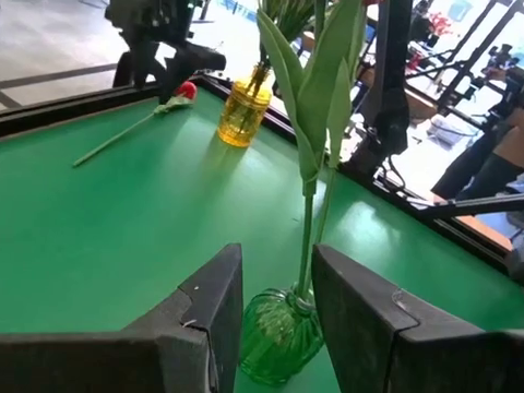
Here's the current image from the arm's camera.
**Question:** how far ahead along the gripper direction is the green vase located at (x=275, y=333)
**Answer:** 12.0 cm

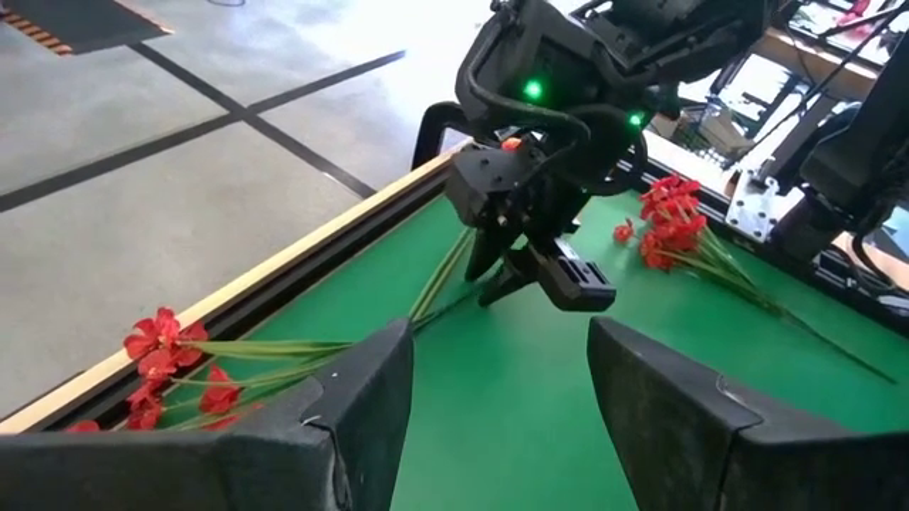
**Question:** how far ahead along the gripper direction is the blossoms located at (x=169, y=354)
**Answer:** 15.6 cm

